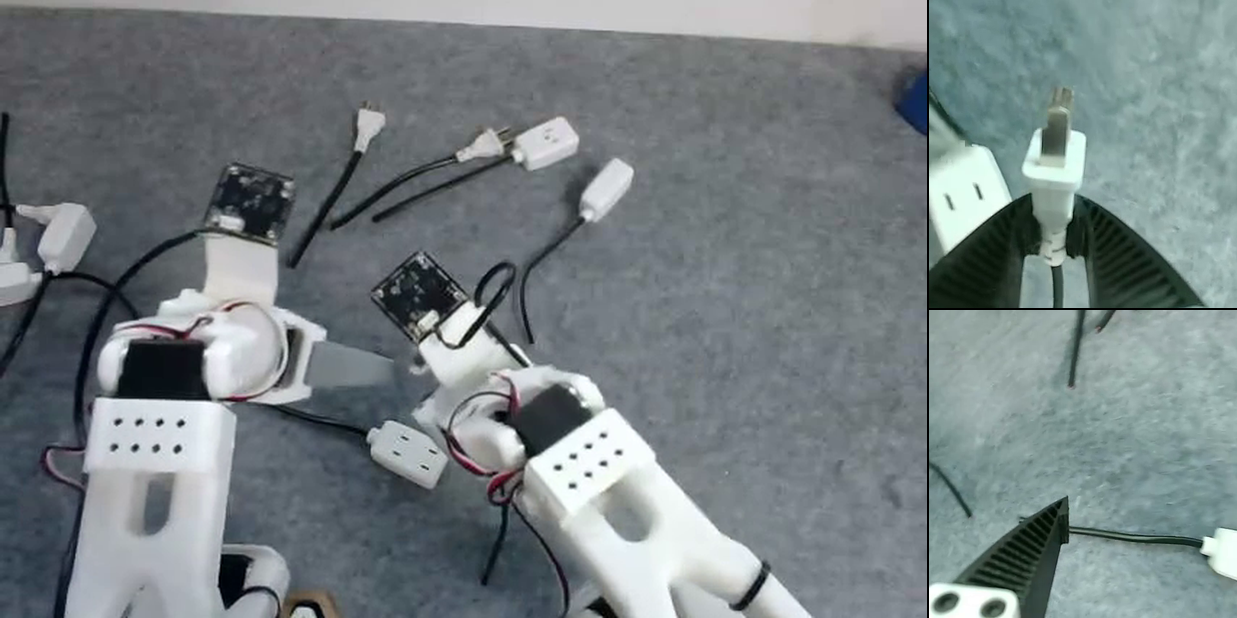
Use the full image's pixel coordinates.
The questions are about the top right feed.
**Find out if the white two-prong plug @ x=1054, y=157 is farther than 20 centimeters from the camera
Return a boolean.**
false

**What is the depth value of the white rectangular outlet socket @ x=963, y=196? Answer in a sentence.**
From the lens, the white rectangular outlet socket @ x=963, y=196 is about 15.2 centimeters away.

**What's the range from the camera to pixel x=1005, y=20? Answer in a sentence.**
Pixel x=1005, y=20 lies at roughly 17.0 centimeters from the camera.

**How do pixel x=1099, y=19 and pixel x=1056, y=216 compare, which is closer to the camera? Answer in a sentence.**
Measured from the camera, the closer of pixel x=1099, y=19 and pixel x=1056, y=216 is pixel x=1056, y=216.

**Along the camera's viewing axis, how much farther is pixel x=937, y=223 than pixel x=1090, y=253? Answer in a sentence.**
The depth of pixel x=937, y=223 exceeds that of pixel x=1090, y=253 by 4.7 centimeters.

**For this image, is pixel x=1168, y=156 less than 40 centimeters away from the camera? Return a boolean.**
true

